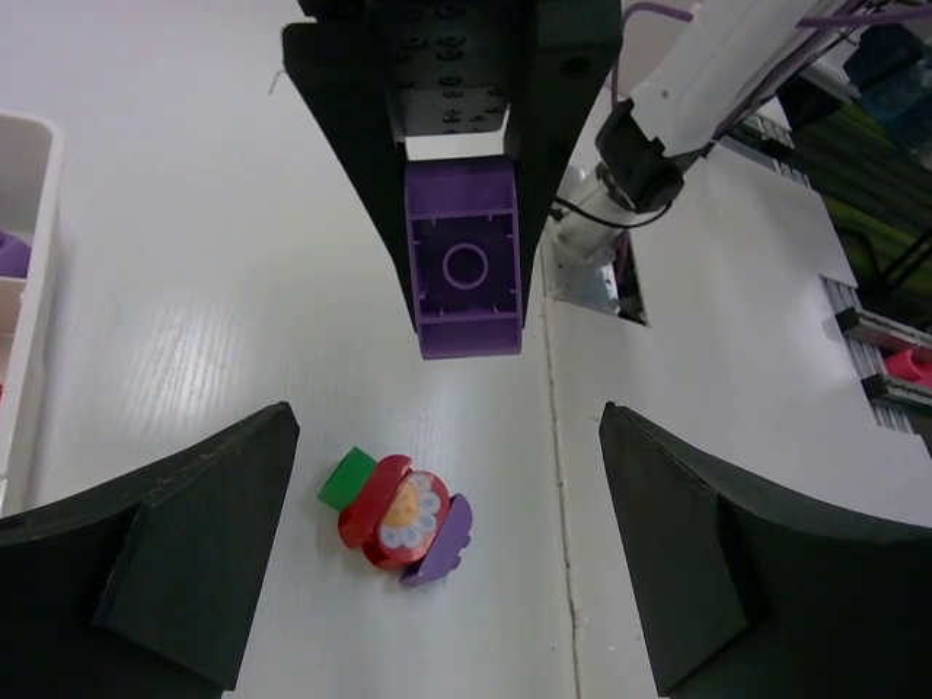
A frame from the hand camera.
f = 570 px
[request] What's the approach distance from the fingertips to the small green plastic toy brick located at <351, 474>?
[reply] 92 mm more.
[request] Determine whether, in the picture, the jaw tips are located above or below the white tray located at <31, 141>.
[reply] The jaw tips appear below the white tray located at <31, 141> in the picture.
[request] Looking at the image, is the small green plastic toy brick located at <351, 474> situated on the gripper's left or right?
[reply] I'd say left.
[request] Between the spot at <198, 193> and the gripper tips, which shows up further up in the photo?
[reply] The spot at <198, 193> is further up in the photo.
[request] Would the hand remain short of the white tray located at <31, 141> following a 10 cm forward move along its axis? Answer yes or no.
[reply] yes
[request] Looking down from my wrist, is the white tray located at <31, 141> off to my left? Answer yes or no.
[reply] yes
